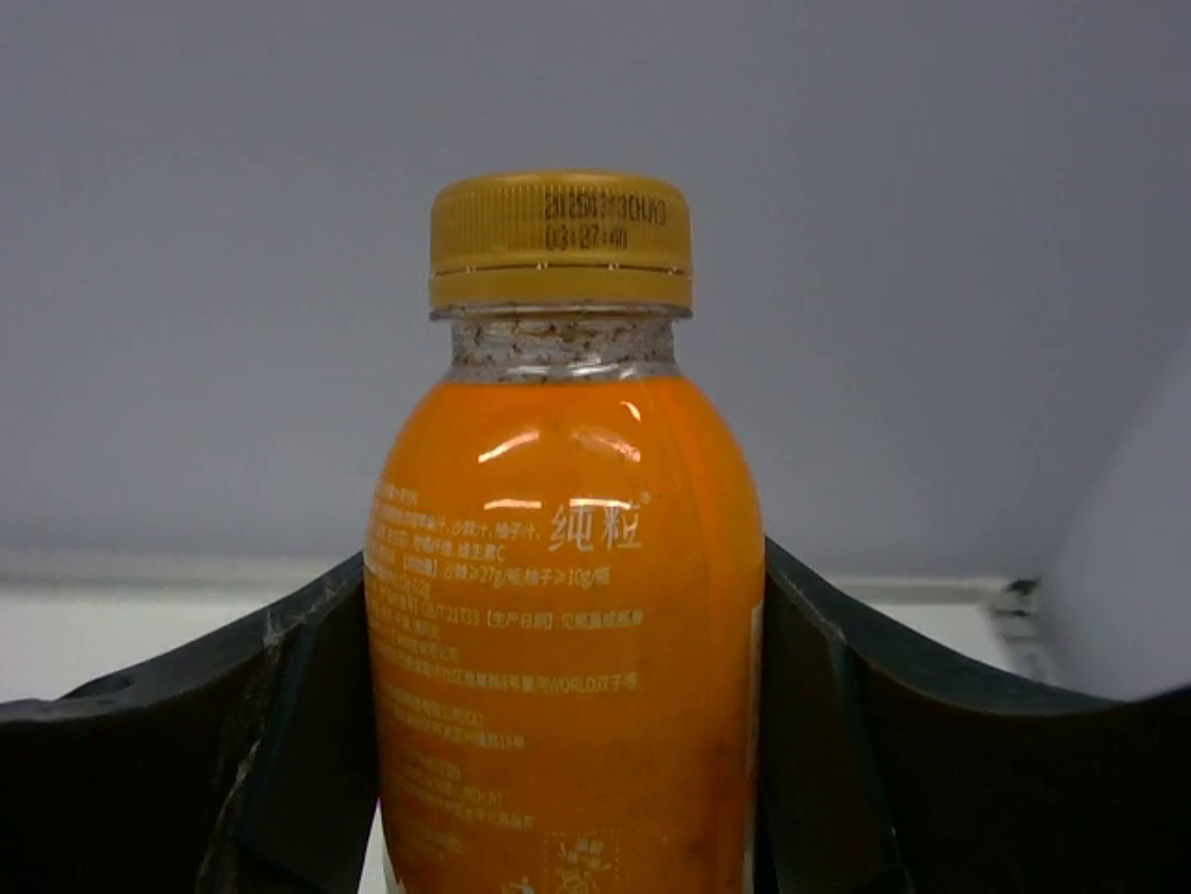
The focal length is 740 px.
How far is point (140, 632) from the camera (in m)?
0.605
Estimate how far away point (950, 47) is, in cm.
38.3
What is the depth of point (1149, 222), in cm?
42.7
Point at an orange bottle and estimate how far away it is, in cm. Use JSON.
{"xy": [564, 563], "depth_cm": 8.7}
